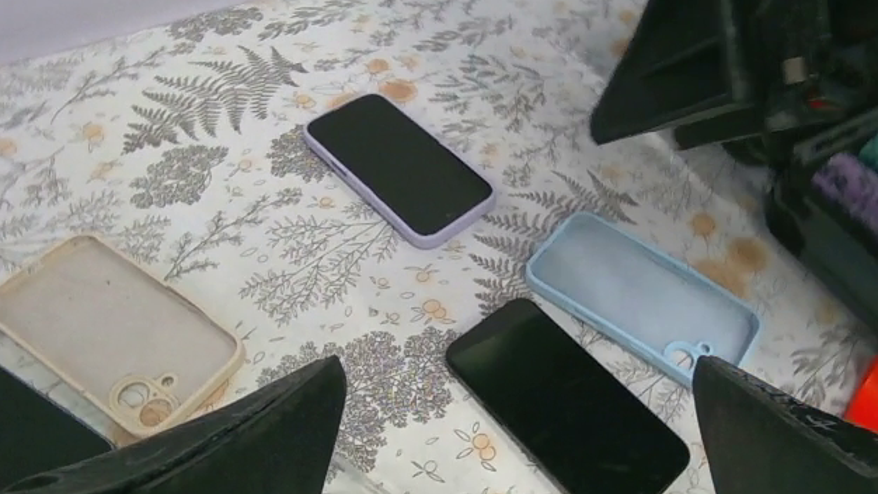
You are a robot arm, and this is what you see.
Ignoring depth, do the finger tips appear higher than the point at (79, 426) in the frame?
Yes.

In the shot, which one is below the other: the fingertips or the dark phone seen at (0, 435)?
The dark phone seen at (0, 435).

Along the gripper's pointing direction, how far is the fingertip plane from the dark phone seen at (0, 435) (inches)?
Approx. 2.5 in.

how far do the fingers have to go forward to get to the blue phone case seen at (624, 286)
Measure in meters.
Approx. 0.187 m.

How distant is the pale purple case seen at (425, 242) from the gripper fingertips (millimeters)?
Approx. 273 mm.

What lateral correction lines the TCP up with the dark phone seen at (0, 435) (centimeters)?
Left 27.3 cm.

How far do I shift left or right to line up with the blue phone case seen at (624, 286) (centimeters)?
Right 7.2 cm.

